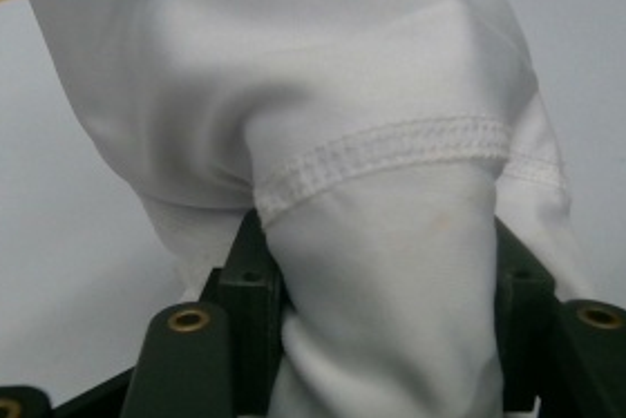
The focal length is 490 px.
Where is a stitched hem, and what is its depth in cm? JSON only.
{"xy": [448, 139], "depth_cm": 6.9}
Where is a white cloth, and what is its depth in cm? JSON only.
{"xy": [300, 79], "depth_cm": 7.0}
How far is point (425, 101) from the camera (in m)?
0.069
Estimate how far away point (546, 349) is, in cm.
7.3
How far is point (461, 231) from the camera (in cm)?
7.0
